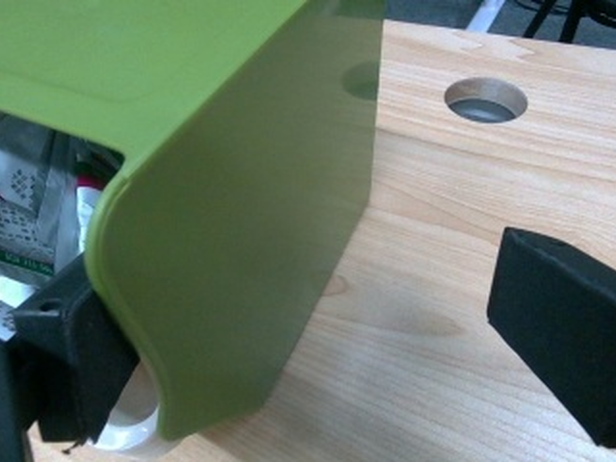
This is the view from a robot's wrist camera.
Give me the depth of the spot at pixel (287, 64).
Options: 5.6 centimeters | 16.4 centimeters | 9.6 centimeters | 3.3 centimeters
9.6 centimeters
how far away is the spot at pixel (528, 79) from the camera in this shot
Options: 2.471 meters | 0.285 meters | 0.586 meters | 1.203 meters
0.285 meters
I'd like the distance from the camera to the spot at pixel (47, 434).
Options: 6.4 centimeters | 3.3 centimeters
6.4 centimeters
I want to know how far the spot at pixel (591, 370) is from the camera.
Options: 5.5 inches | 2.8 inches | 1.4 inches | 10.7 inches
2.8 inches
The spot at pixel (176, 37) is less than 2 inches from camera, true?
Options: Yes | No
No
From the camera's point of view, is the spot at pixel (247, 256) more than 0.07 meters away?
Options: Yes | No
Yes
